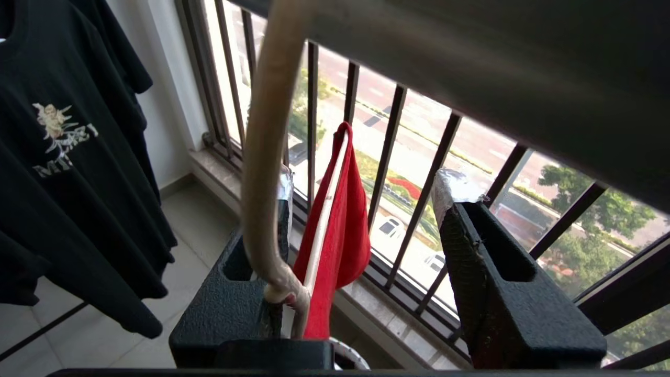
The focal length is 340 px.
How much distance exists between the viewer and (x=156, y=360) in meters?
1.266

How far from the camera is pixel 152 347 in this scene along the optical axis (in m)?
1.291

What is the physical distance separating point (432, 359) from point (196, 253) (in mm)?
1102

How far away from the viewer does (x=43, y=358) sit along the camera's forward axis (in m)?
1.259

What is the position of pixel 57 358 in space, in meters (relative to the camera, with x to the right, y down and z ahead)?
(-1.030, 0.635, 1.260)

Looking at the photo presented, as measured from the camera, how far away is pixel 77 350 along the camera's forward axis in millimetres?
1278

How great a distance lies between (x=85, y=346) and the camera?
1.287m

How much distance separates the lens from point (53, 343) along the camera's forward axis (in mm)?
1292

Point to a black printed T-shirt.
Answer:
(68, 156)

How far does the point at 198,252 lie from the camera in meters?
1.572

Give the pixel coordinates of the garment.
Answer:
(335, 224)

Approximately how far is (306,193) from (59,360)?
1101 mm

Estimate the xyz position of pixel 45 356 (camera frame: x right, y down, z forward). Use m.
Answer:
(-1.077, 0.629, 1.261)

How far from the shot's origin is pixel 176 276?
149.2 centimetres
